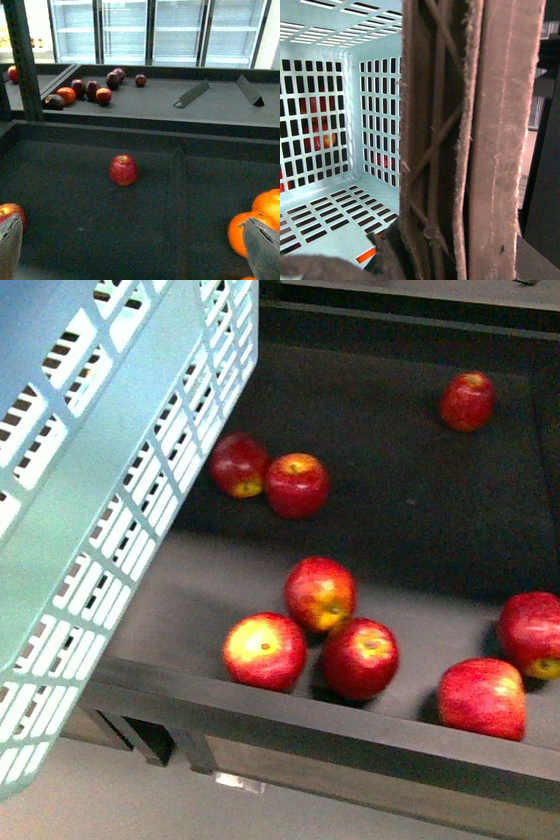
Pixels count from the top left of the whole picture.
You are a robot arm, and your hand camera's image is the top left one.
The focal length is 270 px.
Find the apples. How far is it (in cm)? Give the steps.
Location: (123, 169)
Edge pixels: (123, 154), (123, 185)
Size in the image = 185 - 154 = 31 px
Real size ≈ 8.7 cm
Depth = focal length × real size / size in the image = 270 × 8.7 / 31 = 75.8 cm
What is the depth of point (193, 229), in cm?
61.7
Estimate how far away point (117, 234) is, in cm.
61.8
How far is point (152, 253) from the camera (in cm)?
56.3
